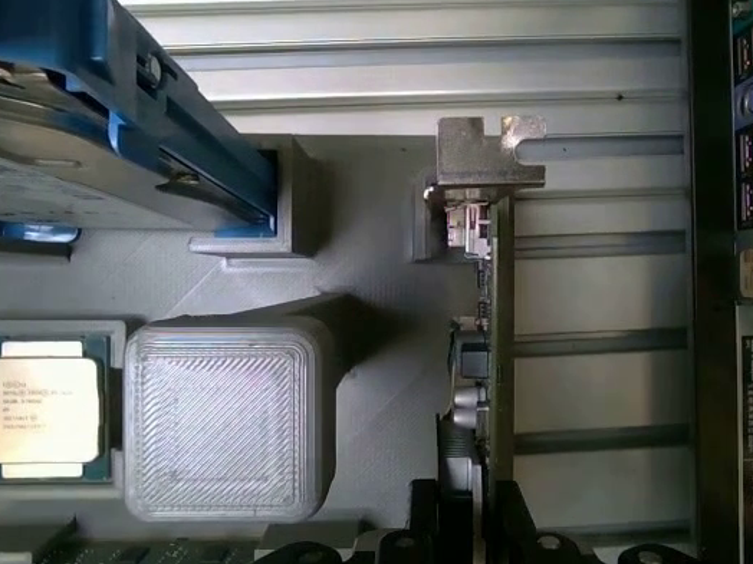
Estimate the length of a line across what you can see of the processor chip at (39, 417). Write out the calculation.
Actual size ≈ 3.8 cm
Edges: (39, 358), (39, 465)
Size in pixels = 465 - 358 = 107 px
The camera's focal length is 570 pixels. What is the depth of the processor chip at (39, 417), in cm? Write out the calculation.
Depth = focal length · actual size / size in pixels = 570 · 3.8 / 107 = 20.2 cm
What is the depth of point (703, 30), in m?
0.209
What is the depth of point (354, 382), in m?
0.217
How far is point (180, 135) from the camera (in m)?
0.106
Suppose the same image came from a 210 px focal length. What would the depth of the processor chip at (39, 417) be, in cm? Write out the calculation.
Depth = focal length · actual size / size in pixels = 210 · 3.8 / 107 = 7.5 cm
